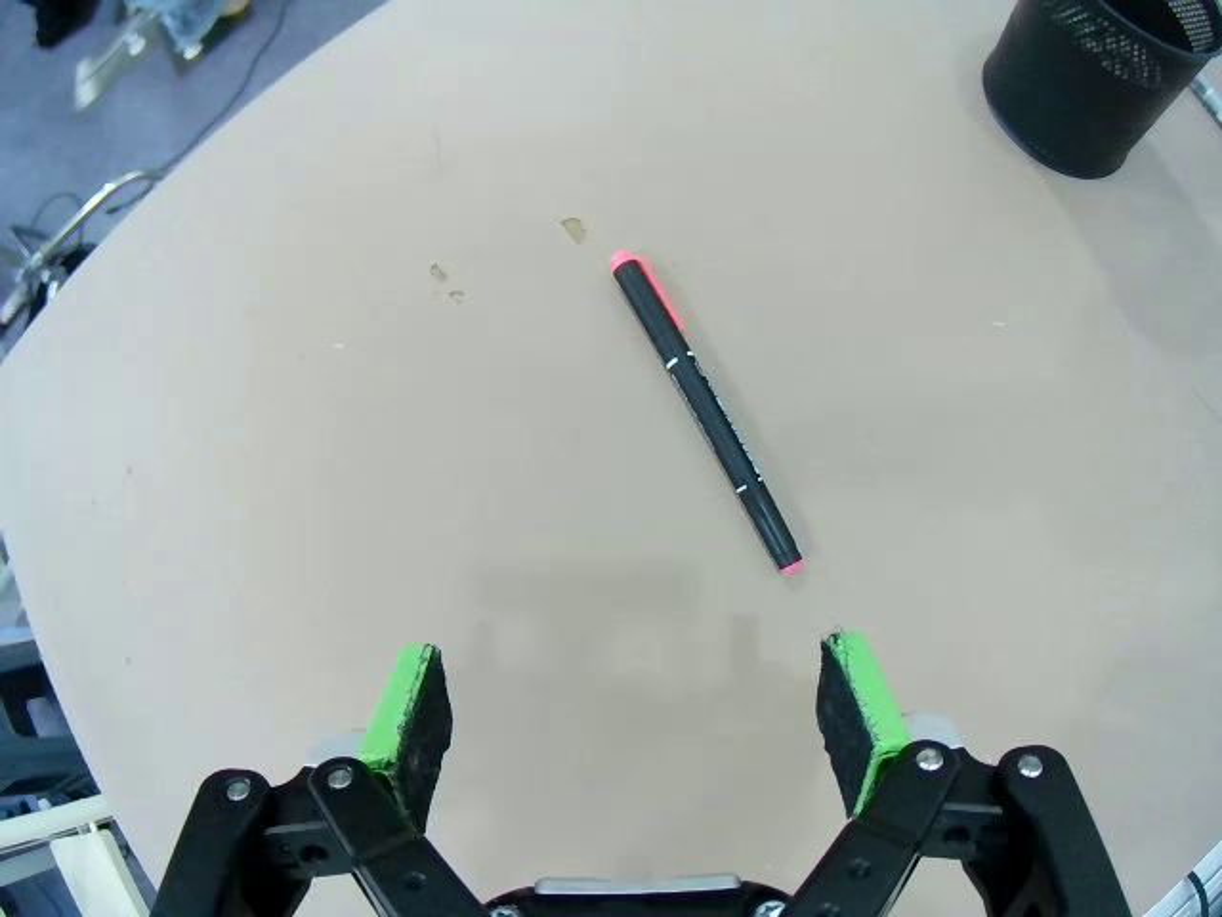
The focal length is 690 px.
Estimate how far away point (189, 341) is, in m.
0.291
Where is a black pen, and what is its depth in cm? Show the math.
Position in the image: (709, 411)
Endpoints: (621, 253), (797, 568)
Size in the image = √((797 - 621)² + (568 - 253)²) = 361 px
Physical size ≈ 13.3 cm
Depth = focal length · physical size / size in the image = 690 · 13.3 / 361 = 25.4 cm
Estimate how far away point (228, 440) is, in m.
0.281
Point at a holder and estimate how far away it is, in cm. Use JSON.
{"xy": [1106, 75], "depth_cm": 17.0}
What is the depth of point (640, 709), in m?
0.243
